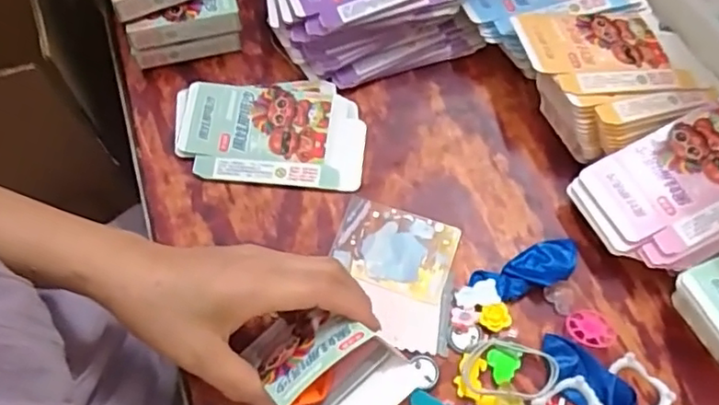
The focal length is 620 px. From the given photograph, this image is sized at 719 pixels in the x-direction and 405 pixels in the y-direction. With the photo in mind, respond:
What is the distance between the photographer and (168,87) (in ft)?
1.736

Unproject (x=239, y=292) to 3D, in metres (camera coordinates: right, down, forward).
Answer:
(-0.067, 0.050, 0.343)

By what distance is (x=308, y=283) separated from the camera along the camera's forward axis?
0.354 m

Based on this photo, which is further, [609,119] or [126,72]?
[126,72]

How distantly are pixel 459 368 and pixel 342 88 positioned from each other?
0.811 feet

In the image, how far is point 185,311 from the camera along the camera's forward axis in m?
0.342

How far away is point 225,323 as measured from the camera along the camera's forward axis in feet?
1.143

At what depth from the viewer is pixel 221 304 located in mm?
343

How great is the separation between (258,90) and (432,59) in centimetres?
15.3

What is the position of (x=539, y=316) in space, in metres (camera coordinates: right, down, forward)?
(0.129, 0.082, 0.444)

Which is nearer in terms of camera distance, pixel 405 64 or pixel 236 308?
pixel 236 308

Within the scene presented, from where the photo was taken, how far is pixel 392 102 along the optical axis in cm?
52.5

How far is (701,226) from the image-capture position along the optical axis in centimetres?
42.5

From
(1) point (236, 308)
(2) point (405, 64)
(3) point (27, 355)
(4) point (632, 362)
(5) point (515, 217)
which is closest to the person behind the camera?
(3) point (27, 355)

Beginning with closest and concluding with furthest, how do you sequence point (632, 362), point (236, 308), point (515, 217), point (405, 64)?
point (236, 308) → point (632, 362) → point (515, 217) → point (405, 64)

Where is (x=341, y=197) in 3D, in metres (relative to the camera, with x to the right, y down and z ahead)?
(-0.014, -0.004, 0.483)

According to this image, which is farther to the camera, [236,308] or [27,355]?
[236,308]

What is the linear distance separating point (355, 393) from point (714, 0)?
1.379 ft

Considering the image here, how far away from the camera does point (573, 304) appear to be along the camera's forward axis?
1.458 feet

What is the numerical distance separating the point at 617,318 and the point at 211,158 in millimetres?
328

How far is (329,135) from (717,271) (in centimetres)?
29.5

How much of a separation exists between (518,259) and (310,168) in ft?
0.570

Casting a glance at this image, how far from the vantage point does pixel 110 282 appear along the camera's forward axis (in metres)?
0.353
